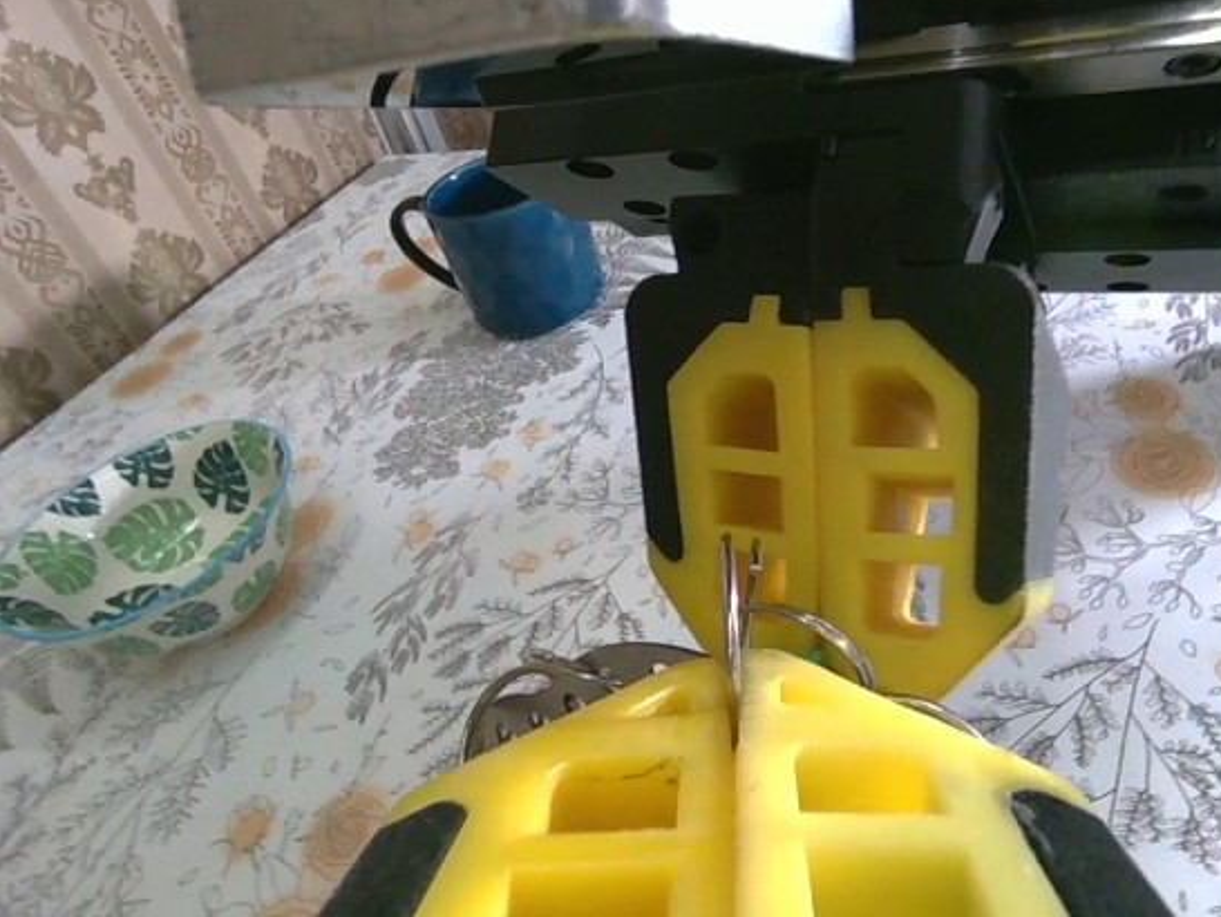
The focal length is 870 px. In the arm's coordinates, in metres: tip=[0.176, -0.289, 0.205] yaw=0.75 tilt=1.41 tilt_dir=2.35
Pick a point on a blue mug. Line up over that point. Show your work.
Blue mug: pixel (522, 258)
Going straight down, the gripper lands at: (737, 700)
Offset right in the image ≈ -0.139 m
Offset up in the image ≈ 0.379 m
Image right, in the arm's axes = (cos(yaw), sin(yaw)) = (cos(0.75), sin(0.75)) = (0.732, 0.682)
Image up, in the arm's axes = (-sin(yaw), cos(yaw)) = (-0.682, 0.732)
Move = offset right × image right + offset up × image up = -0.139 × (0.732, 0.682) + 0.379 × (-0.682, 0.732) = (-0.360, 0.183) m
Goal = tip + move = (0.176, -0.289) + (-0.360, 0.183) = (-0.184, -0.106) m
Distance to move = √((-0.360)² + 0.183²) = 0.404 m
Lined up already (within 0.02 m)? 0.404 ≥ 0.02, so no
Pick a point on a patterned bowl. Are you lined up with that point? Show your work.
Patterned bowl: pixel (155, 549)
Going straight down, the gripper lands at: (737, 700)
Offset right in the image ≈ -0.307 m
Offset up in the image ≈ 0.231 m
Image right, in the arm's axes = (cos(yaw), sin(yaw)) = (cos(0.75), sin(0.75)) = (0.732, 0.682)
Image up, in the arm's axes = (-sin(yaw), cos(yaw)) = (-0.682, 0.732)
Move = offset right × image right + offset up × image up = -0.307 × (0.732, 0.682) + 0.231 × (-0.682, 0.732) = (-0.382, -0.040) m
Goal = tip + move = (0.176, -0.289) + (-0.382, -0.040) = (-0.206, -0.329) m
Distance to move = √((-0.382)² + (-0.040)²) = 0.384 m
Lined up (within 0.02 m)? 0.384 ≥ 0.02, so no
